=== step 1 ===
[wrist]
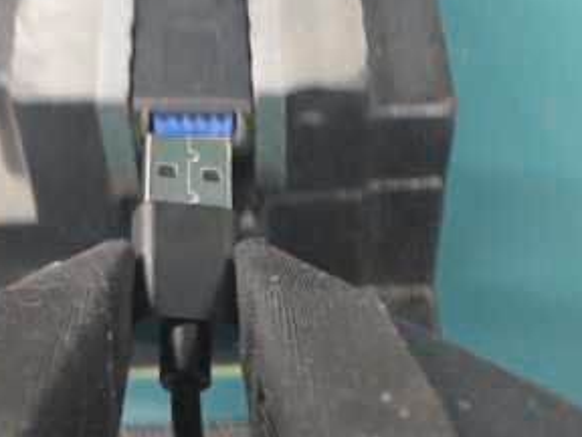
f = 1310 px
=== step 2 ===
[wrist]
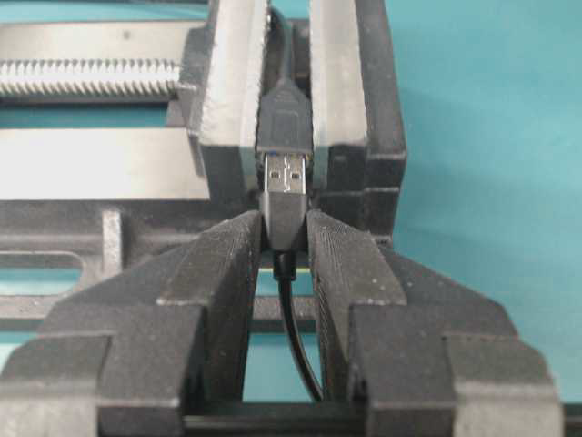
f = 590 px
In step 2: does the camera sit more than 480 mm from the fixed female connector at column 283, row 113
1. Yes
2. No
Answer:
2. No
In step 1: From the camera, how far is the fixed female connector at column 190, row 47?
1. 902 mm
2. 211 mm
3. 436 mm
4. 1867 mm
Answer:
2. 211 mm
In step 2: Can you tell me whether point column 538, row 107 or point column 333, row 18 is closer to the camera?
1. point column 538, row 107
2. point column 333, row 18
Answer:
2. point column 333, row 18
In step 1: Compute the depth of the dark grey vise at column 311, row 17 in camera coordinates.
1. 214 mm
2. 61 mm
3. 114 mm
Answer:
1. 214 mm
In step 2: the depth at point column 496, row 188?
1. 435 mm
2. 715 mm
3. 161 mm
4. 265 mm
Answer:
4. 265 mm
